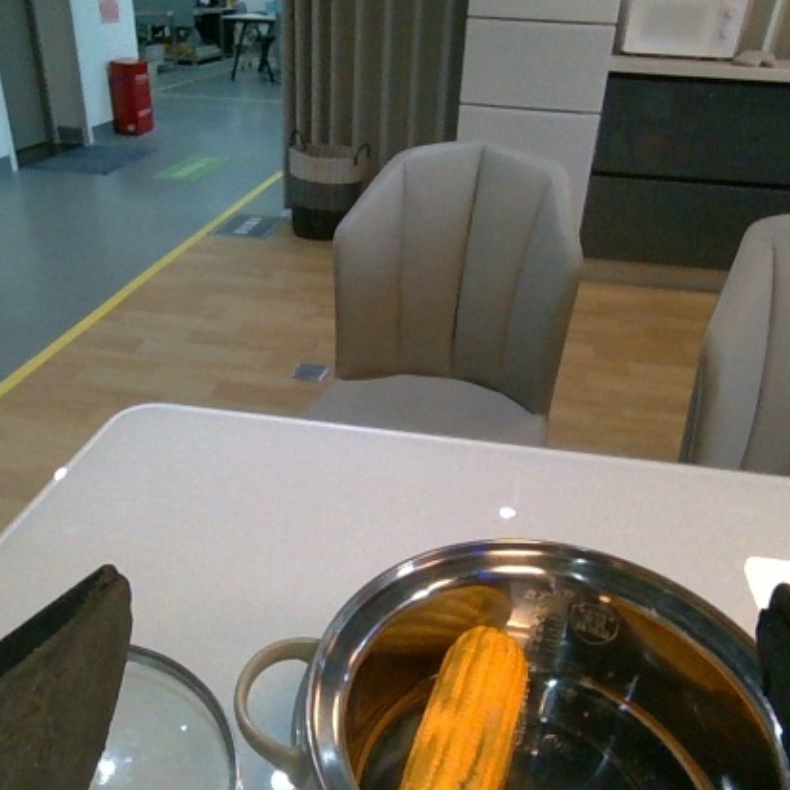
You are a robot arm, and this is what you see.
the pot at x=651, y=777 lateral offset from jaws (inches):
5.8 to the right
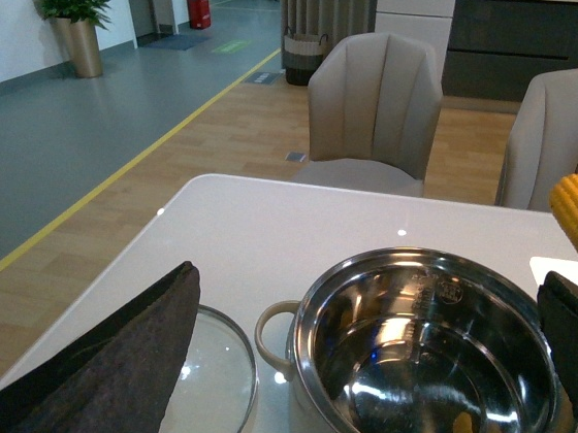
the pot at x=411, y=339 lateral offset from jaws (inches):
3.2 to the right
